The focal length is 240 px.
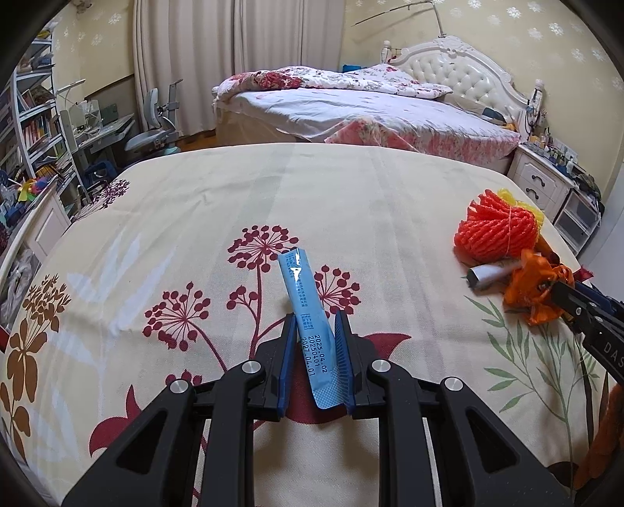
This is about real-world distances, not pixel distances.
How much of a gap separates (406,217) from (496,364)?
0.524ft

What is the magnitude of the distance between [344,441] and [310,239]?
14.9cm

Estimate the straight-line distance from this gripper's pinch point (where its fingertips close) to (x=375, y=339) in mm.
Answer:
39

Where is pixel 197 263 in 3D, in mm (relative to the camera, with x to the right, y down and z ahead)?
(-93, 1, 173)

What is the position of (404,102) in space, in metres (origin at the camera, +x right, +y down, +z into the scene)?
(0.455, -0.824, 0.967)

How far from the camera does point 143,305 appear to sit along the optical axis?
14.3 centimetres

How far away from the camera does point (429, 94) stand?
1.378 meters

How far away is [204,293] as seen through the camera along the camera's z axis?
0.155 m

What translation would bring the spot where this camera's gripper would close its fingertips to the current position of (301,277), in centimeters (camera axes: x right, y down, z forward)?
(-0.7, -2.7, 0.1)

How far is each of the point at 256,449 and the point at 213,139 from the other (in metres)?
2.761

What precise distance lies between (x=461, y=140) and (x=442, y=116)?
187 millimetres

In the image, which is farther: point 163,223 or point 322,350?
point 163,223

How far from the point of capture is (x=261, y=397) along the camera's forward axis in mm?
67

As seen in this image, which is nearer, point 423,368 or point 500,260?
point 423,368

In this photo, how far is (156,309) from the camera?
14.3 cm

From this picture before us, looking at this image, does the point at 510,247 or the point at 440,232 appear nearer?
the point at 510,247

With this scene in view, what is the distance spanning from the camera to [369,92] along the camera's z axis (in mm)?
1122

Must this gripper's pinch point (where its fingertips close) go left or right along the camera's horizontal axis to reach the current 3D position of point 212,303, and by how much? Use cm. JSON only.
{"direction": "left", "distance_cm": 6.9}

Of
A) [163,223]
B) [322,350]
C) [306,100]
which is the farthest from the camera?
[306,100]

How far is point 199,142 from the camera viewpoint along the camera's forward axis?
2.145 meters

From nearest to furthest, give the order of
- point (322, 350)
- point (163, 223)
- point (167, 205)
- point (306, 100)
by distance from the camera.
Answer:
point (322, 350)
point (163, 223)
point (167, 205)
point (306, 100)

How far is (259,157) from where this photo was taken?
12.41 inches

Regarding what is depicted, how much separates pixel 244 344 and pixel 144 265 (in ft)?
0.402

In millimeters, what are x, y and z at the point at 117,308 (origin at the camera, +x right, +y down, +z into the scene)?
(-155, 36, 138)

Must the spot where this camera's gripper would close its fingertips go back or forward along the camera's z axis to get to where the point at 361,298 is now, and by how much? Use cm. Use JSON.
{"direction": "forward", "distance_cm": 2.7}

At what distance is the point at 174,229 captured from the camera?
0.203 metres

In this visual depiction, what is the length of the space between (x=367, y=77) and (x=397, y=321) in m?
2.384
